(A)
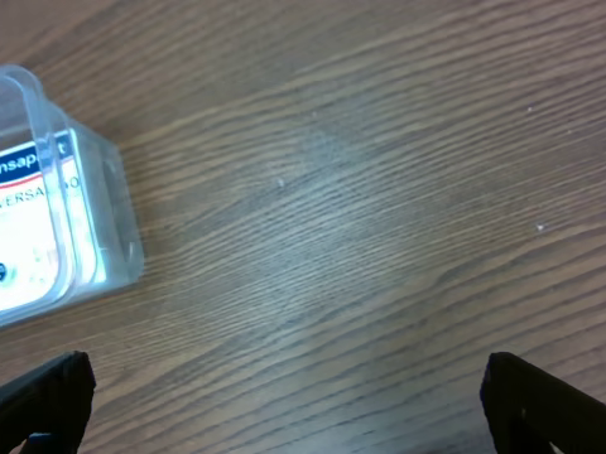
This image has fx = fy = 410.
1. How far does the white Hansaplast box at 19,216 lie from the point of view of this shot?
25.4 centimeters
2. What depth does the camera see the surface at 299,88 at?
29.3 centimeters
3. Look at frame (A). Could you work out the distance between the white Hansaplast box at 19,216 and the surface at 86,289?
7.4 centimeters
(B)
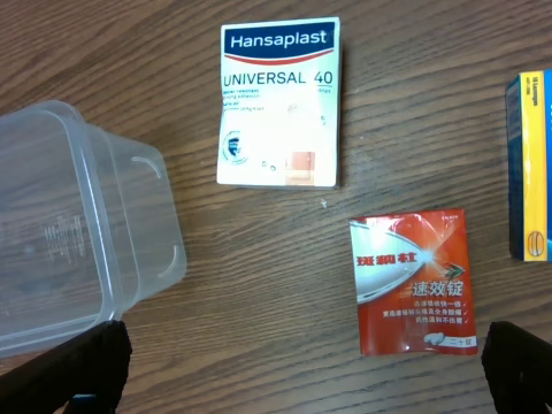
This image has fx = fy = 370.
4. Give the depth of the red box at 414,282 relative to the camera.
22.3 centimeters
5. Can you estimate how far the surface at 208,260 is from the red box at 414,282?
15.5 centimeters
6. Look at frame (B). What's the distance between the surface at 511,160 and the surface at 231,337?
23.4 centimeters
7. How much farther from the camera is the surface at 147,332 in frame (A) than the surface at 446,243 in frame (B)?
7.1 centimeters
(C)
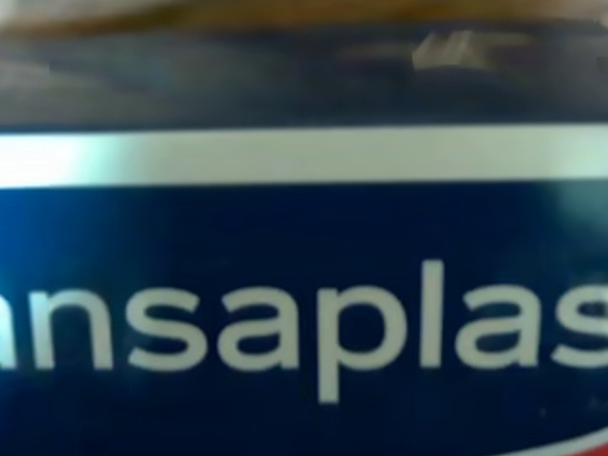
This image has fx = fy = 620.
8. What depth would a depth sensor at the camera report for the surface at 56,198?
4.2 centimeters
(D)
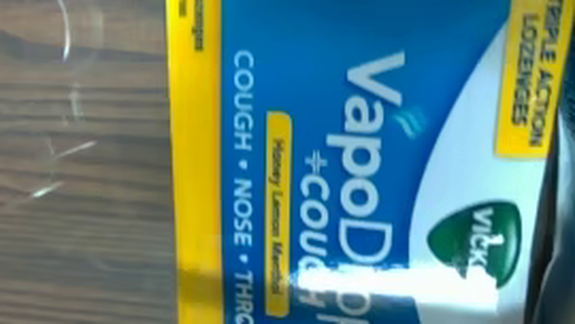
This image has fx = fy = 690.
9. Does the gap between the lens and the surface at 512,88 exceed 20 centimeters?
No
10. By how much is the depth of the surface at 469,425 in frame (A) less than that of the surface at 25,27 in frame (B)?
8.5 centimeters
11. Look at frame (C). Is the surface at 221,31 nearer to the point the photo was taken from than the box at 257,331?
No
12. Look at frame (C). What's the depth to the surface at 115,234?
4.3 centimeters
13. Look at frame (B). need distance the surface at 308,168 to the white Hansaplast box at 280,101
4.6 centimeters
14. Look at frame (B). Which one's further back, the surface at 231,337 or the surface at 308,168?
The surface at 231,337
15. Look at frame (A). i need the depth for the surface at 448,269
27.0 centimeters
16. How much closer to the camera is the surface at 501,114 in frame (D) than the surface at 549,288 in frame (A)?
12.7 centimeters
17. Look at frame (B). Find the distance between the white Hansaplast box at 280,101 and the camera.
23.6 centimeters
